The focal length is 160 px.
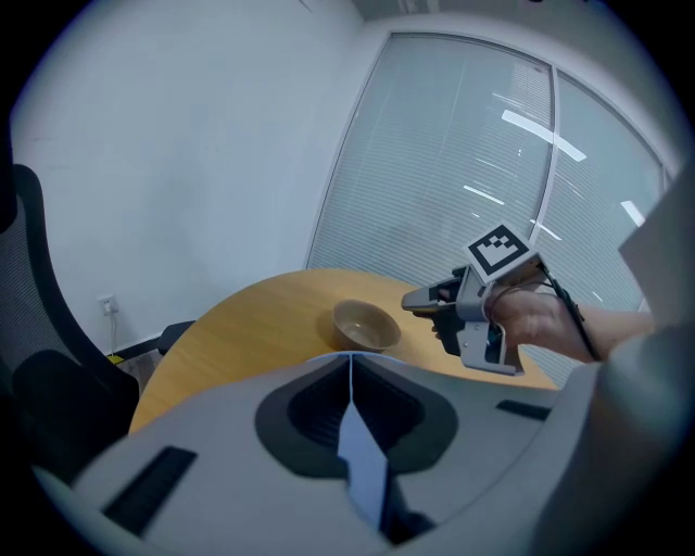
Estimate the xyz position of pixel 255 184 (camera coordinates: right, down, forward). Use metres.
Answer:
(-0.427, -0.437, 0.638)

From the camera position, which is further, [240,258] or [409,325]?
[240,258]

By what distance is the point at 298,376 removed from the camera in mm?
73

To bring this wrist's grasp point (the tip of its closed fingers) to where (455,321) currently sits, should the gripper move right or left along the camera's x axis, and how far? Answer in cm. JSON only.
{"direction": "right", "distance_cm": 15.0}

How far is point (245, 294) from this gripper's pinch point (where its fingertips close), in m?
0.274

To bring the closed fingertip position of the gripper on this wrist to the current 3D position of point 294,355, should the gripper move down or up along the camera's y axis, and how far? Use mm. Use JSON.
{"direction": "down", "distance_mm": 59}

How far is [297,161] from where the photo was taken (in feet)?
2.348

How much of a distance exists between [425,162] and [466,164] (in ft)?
0.632

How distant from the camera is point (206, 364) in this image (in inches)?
5.86

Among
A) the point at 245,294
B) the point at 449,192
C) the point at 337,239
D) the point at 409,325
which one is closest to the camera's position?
the point at 245,294

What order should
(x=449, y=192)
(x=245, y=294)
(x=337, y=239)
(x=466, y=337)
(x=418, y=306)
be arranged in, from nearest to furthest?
(x=466, y=337), (x=418, y=306), (x=245, y=294), (x=449, y=192), (x=337, y=239)

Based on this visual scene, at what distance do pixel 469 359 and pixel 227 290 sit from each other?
0.979 meters

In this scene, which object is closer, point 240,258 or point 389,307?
point 389,307

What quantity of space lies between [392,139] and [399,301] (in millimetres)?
809

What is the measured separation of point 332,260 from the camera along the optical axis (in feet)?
3.190

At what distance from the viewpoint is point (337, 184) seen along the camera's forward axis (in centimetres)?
86.5

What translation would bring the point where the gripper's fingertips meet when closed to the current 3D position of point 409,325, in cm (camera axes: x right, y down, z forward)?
(15.1, 6.8, 28.6)

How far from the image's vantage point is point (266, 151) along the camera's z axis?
597 mm

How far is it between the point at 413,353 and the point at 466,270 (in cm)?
20.6

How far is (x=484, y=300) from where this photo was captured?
145mm

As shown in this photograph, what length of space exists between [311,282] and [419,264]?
56.2 cm

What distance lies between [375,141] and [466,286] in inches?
36.19

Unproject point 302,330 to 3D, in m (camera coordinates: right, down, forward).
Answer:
(-0.077, 0.090, 0.265)

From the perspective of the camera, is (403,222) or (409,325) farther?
(403,222)

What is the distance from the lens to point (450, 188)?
2.032 ft

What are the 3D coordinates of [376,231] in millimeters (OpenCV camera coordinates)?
(147, -241, 824)

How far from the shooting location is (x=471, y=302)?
0.156 meters
